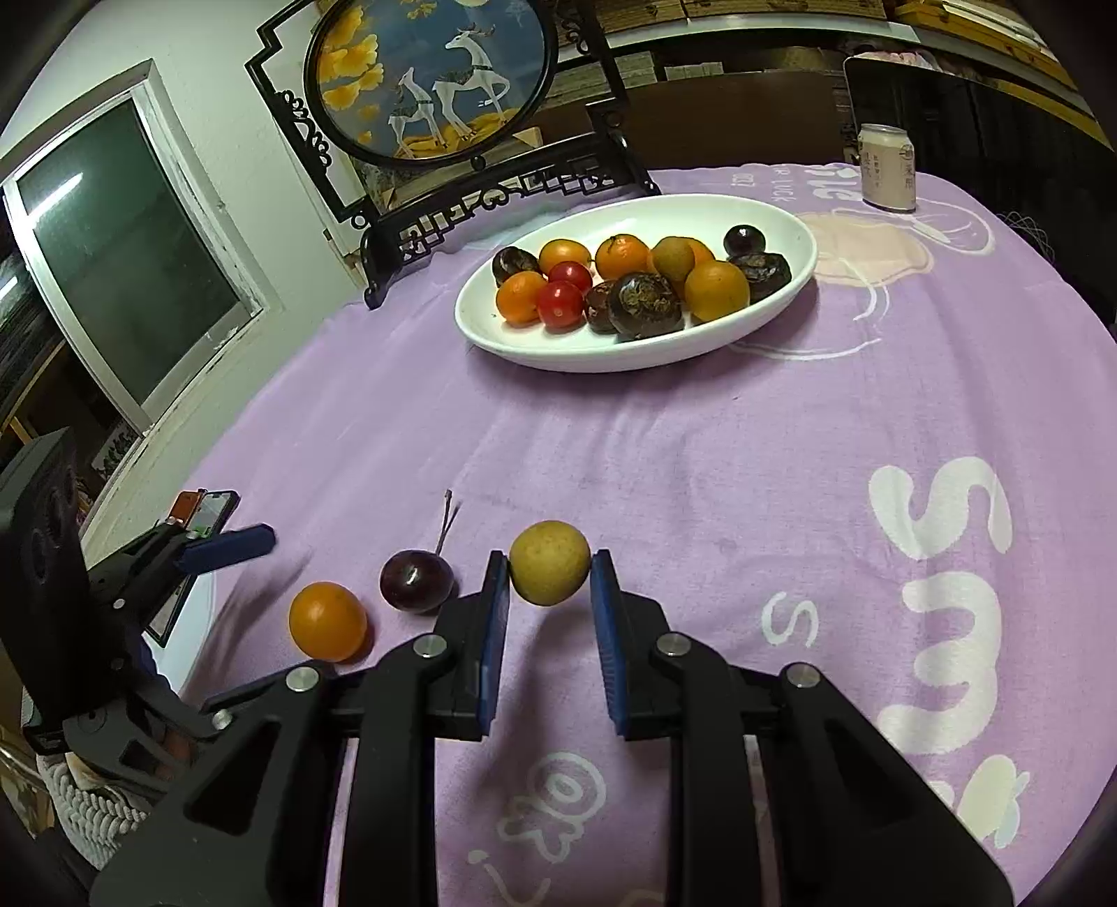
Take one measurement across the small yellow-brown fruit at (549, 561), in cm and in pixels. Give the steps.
Physical size ≈ 2.4 cm
Edge pixels: (538, 522), (561, 602)
Apparent size = √((561 - 538)² + (602 - 522)²) = 83 px
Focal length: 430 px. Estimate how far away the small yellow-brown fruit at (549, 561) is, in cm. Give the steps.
Distance = focal length · physical size / apparent size = 430 · 2.4 / 83 = 12.4 cm
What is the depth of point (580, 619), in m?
0.147
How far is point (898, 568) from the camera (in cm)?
11.2
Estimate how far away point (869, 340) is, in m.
0.184
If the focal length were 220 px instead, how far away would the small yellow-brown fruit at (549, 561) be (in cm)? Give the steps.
Distance = focal length · physical size / apparent size = 220 · 2.4 / 83 = 6.4 cm
